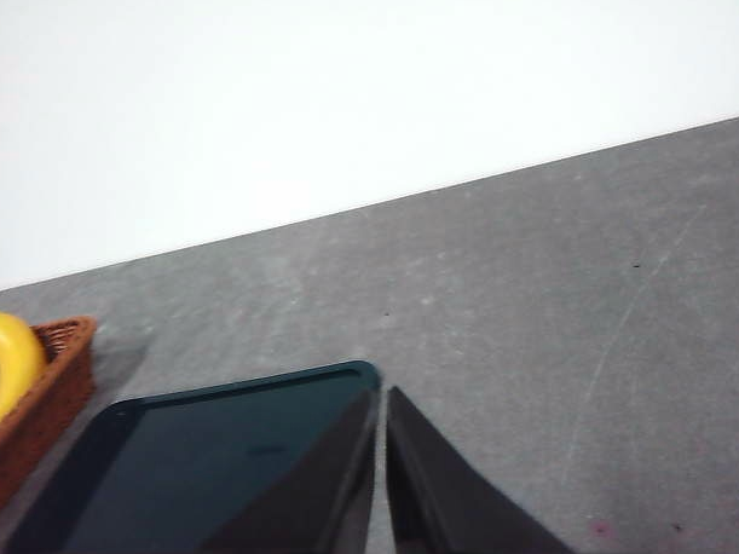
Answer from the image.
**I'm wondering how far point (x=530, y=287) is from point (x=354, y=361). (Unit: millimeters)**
I get 170 millimeters.

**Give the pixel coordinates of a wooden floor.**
The camera can't see the wooden floor from here.

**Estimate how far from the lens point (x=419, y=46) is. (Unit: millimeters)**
Point (x=419, y=46) sits about 652 millimeters away.

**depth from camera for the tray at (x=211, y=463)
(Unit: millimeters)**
It's 408 millimeters away.

